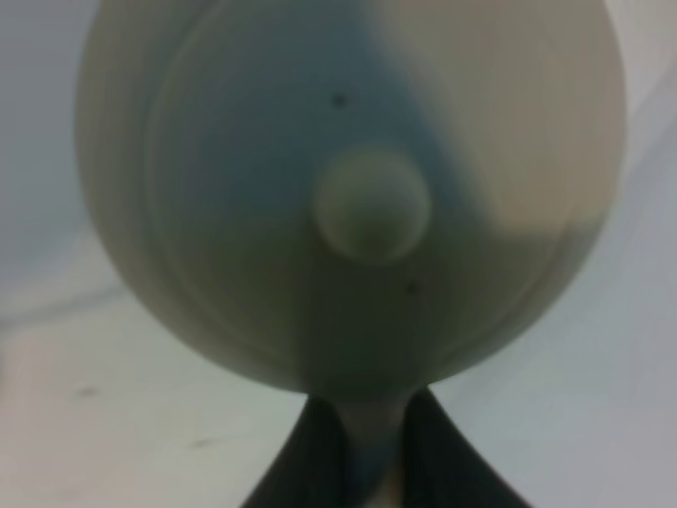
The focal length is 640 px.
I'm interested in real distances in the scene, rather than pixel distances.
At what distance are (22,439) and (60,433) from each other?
0.014 metres

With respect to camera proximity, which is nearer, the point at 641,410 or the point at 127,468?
the point at 127,468

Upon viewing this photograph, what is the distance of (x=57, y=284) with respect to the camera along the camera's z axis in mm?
177

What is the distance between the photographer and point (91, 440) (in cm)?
24.5

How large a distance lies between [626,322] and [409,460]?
29.5 cm

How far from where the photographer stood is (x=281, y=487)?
8.4 cm

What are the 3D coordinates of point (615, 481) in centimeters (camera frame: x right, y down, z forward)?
(18.0, 14.4, 41.5)

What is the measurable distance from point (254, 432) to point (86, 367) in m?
0.134

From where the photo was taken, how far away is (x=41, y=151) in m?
0.144

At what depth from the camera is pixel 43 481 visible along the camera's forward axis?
244 millimetres

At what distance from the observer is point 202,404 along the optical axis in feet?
0.908

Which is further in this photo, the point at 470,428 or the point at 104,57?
the point at 470,428

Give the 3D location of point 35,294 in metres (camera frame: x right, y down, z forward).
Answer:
(-0.082, 0.010, 0.175)

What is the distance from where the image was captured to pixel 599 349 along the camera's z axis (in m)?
0.357

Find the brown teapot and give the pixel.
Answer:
(371,205)

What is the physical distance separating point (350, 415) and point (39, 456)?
0.172 m

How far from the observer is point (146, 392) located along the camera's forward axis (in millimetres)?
243

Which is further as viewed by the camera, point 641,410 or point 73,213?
point 641,410
